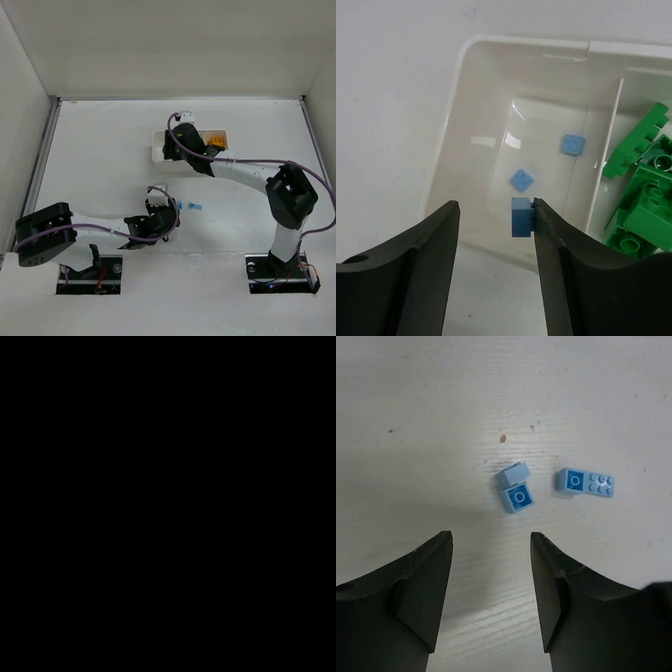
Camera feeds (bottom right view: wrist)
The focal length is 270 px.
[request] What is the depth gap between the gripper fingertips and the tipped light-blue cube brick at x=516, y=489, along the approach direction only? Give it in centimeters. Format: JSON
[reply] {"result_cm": 4.1}
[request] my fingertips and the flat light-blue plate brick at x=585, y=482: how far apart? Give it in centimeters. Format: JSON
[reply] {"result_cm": 9.0}
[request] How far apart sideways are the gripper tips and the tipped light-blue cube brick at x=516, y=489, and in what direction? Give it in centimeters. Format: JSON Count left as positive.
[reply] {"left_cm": -1.3}
